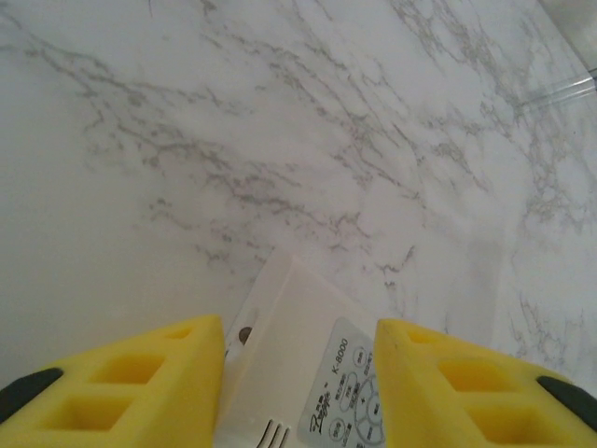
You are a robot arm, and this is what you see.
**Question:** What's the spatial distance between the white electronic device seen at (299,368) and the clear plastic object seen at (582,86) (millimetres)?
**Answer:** 614 mm

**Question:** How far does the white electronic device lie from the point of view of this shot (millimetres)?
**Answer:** 98 mm

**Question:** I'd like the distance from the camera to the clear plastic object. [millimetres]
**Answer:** 505 mm

